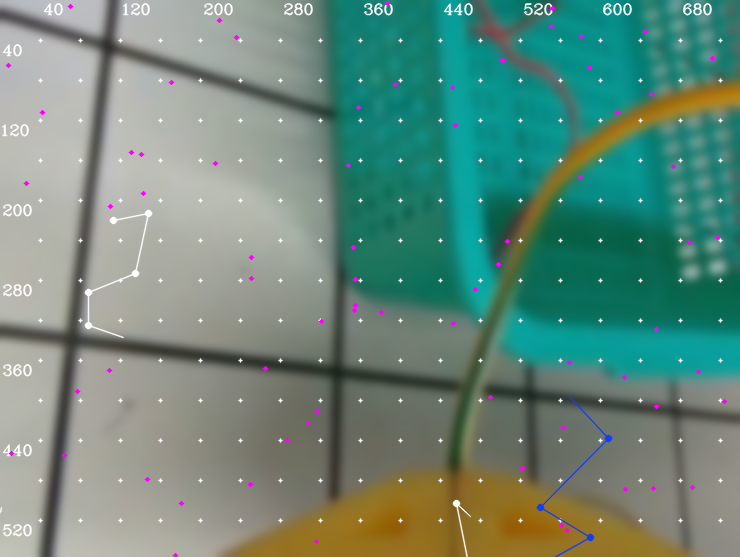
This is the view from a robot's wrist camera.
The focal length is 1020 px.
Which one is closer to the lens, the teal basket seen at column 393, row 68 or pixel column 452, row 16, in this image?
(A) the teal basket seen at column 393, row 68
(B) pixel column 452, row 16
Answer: (B) pixel column 452, row 16
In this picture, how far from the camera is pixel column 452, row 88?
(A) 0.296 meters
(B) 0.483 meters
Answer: (A) 0.296 meters
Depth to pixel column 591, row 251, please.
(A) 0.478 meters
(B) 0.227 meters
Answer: (A) 0.478 meters
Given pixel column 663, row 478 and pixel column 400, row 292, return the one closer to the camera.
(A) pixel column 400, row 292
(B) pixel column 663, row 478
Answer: (A) pixel column 400, row 292
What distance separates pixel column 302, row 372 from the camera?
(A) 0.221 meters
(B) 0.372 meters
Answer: (B) 0.372 meters
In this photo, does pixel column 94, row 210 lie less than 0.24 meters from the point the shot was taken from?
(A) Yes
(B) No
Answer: (B) No
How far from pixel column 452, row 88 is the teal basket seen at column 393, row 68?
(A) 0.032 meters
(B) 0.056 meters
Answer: (B) 0.056 meters
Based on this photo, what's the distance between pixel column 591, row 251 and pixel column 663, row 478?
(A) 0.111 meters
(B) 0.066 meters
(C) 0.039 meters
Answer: (A) 0.111 meters
